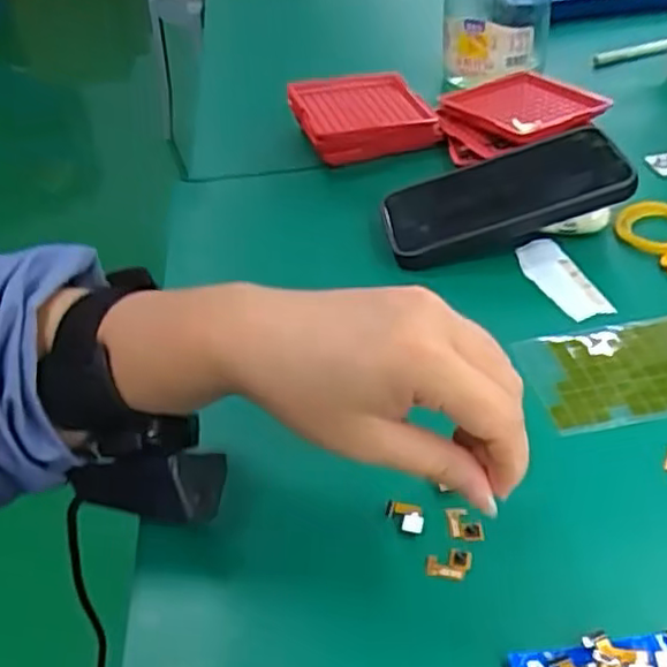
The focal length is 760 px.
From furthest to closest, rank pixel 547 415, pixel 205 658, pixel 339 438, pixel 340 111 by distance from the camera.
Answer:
pixel 340 111 > pixel 547 415 > pixel 205 658 > pixel 339 438

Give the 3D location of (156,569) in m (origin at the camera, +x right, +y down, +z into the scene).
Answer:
(-0.080, 0.106, 0.339)

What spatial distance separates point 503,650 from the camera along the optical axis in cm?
29.8

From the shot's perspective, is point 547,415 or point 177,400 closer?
point 177,400

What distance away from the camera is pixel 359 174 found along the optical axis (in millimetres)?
604

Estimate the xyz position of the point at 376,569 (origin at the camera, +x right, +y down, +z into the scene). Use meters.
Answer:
(0.019, 0.104, 0.331)

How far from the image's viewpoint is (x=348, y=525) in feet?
1.140

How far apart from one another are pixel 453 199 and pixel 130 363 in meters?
0.290

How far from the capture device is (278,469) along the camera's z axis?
1.210 ft

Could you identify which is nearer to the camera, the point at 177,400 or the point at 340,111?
the point at 177,400

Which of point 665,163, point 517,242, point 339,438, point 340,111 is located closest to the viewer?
point 339,438

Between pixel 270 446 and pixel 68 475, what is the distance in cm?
9.5

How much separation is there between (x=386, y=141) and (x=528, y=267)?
0.591 ft

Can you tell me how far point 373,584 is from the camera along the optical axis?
1.074 feet

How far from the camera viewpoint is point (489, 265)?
497mm

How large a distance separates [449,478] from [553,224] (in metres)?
0.267

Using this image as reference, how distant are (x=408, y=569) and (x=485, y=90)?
1.455 ft

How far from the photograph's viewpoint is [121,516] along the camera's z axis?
17.80 inches

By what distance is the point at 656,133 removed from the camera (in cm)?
63.8

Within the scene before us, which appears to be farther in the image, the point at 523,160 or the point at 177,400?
the point at 523,160

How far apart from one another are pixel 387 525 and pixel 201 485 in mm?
87

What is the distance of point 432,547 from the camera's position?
334 millimetres

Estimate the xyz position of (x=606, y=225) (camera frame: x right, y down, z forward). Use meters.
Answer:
(0.183, -0.072, 0.510)
